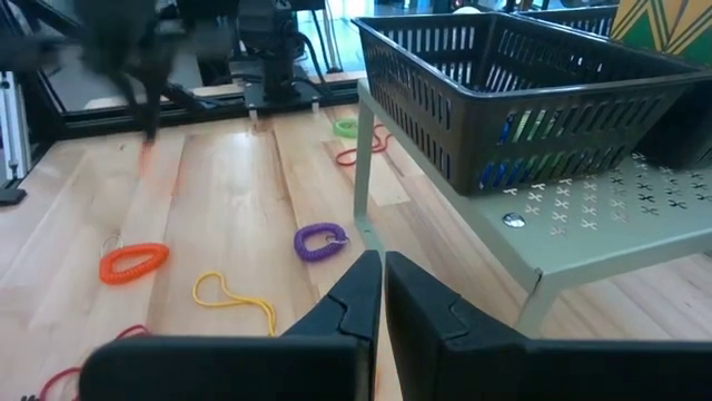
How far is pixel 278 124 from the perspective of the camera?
59.2 centimetres

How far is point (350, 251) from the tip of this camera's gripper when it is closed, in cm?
24.8

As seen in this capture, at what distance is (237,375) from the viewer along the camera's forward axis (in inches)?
1.36

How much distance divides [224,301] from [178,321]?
0.04 meters

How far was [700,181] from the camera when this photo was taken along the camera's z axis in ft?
0.57

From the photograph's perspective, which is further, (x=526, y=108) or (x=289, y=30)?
(x=289, y=30)

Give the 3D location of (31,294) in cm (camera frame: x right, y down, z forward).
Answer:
(-28.6, 8.2, 31.8)

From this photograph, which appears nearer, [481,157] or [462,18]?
[481,157]

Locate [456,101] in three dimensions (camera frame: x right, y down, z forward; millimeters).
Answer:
(38, -36, 130)

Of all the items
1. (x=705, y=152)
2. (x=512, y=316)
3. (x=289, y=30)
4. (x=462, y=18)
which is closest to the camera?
(x=705, y=152)

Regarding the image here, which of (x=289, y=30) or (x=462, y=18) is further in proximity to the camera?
(x=289, y=30)

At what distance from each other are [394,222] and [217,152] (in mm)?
291

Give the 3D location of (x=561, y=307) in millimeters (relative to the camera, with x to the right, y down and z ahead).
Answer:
(173, 88, 297)

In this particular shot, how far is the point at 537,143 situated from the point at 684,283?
0.29 metres

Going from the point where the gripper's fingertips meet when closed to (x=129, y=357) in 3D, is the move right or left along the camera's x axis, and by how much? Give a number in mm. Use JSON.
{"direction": "left", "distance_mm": 32}

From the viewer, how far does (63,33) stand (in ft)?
1.64

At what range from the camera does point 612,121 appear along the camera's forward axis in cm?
14.7

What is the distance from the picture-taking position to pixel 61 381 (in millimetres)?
255

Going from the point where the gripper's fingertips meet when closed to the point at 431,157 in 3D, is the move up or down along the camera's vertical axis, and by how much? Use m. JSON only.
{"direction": "up", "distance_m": 0.040}

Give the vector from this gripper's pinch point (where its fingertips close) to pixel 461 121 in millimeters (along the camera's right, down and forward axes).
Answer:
(30, -48, 25)

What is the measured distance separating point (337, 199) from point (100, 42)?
0.27m

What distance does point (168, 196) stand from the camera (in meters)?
0.43

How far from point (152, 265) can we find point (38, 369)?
107mm

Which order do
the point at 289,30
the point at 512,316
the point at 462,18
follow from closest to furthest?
the point at 462,18 → the point at 512,316 → the point at 289,30

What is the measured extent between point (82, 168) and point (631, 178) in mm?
600

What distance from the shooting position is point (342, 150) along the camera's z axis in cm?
51.6

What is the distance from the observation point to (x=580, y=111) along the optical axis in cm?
13.8
